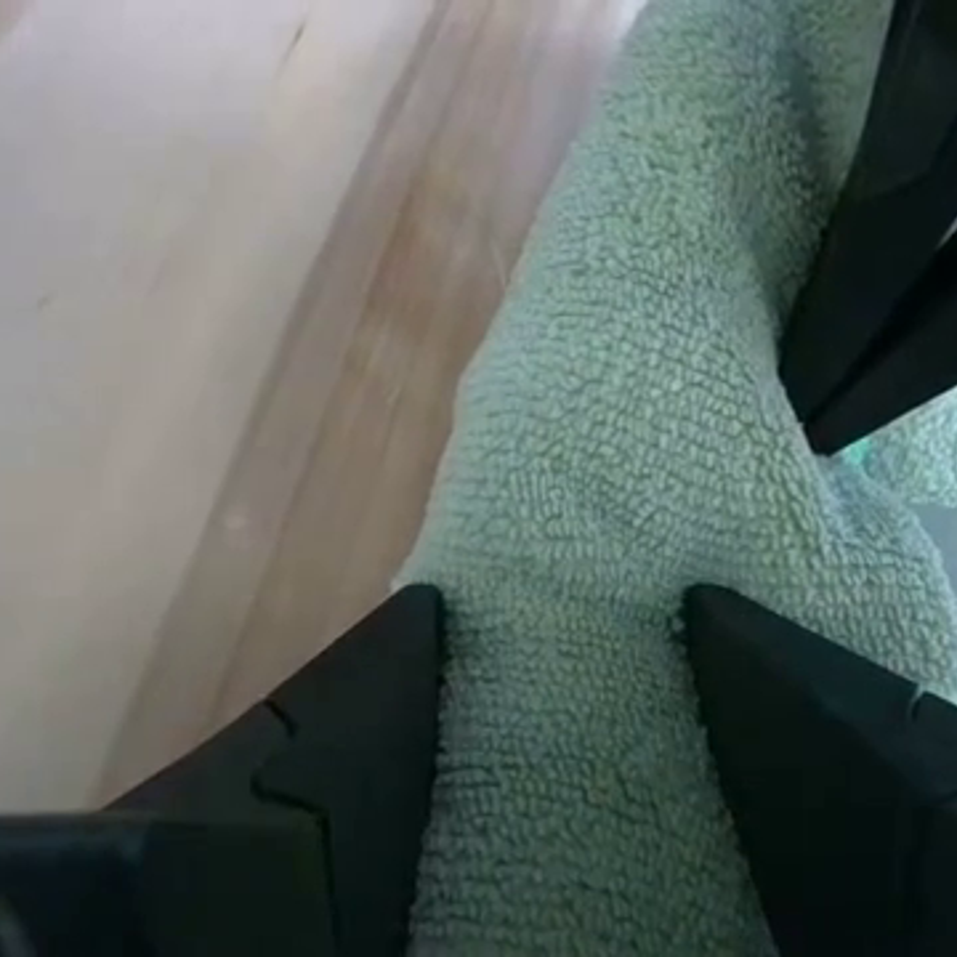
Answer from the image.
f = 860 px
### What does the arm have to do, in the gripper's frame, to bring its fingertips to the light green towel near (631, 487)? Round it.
1 cm right, then 2 cm up, then 0 cm forward

